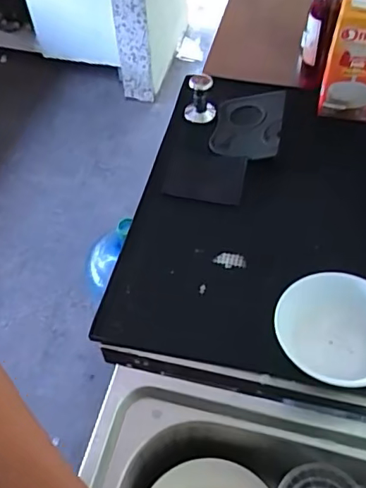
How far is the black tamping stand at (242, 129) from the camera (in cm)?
93.8
